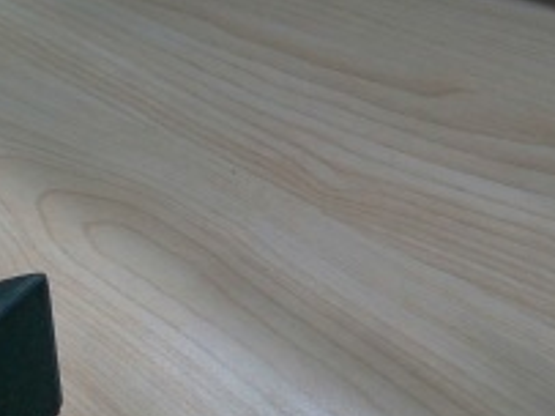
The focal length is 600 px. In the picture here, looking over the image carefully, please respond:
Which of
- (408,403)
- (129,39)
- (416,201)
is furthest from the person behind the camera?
(129,39)

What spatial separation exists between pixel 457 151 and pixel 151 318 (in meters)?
0.095

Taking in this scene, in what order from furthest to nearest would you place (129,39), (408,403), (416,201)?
(129,39) > (416,201) > (408,403)

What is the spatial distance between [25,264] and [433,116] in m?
0.119

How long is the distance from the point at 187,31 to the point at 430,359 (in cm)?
15.2

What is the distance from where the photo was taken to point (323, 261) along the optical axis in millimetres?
137

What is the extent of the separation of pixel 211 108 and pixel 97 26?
0.230ft

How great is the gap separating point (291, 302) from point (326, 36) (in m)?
0.119

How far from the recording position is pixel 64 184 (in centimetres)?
15.8

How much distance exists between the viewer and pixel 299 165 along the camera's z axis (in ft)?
0.533

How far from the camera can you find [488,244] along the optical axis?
140mm

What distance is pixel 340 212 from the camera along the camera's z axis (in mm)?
149

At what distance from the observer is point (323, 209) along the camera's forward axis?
0.491ft

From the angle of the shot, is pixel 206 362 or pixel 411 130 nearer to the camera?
pixel 206 362

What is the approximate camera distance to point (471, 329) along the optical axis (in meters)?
0.122

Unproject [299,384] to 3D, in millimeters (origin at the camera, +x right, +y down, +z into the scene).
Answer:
(4, 34, 113)

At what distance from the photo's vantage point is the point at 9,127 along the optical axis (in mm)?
177

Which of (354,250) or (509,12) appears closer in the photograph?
(354,250)

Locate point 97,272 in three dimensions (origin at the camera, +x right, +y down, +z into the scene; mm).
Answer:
(-41, 15, 135)

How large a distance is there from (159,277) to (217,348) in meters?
0.024

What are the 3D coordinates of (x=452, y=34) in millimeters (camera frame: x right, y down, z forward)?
(62, -61, 215)

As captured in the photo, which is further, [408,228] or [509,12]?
[509,12]

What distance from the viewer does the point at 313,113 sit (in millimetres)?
180
